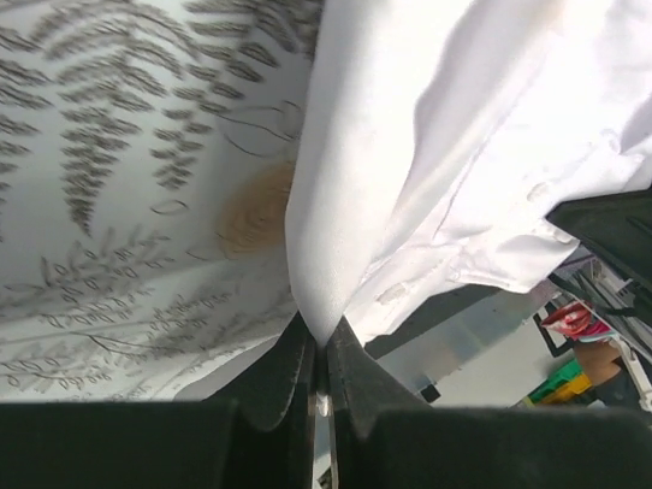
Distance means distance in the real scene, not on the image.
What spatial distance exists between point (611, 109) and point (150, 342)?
204mm

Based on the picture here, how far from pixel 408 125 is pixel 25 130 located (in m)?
0.089

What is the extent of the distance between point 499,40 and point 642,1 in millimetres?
61

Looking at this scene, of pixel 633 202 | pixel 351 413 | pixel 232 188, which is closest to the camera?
pixel 351 413

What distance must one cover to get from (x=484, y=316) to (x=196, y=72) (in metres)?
0.536

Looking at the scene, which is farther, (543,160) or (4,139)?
(543,160)

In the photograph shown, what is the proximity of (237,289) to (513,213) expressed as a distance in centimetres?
13.6

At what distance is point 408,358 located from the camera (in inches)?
19.18

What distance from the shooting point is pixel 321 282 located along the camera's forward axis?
130 millimetres

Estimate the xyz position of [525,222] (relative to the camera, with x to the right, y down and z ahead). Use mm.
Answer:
(101, -11, 240)

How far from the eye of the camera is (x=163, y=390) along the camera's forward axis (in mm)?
198

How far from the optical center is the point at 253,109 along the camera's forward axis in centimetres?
11.1

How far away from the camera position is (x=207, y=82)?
0.325 ft

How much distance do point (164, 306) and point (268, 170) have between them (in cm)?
5.8

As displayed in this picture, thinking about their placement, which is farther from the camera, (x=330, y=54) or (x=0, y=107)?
(x=330, y=54)

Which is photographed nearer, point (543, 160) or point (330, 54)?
point (330, 54)

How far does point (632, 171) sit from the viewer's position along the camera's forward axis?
0.235 meters

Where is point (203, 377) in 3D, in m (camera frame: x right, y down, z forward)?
(-0.056, 0.061, 0.214)

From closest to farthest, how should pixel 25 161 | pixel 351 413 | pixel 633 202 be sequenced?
pixel 351 413 < pixel 25 161 < pixel 633 202

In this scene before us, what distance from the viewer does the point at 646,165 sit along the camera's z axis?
0.233 metres

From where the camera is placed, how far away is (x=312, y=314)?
0.429ft

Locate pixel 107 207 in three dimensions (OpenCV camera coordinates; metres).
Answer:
(-0.050, -0.008, 0.108)

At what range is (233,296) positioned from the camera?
0.174 metres
